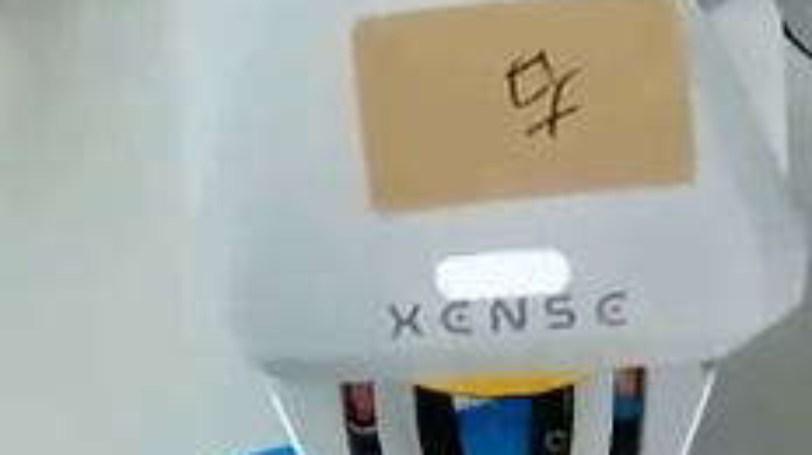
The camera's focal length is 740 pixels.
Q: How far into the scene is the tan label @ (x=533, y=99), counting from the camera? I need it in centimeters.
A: Approximately 5.3 centimetres
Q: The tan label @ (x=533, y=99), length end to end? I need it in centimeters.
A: Approximately 2.5 centimetres
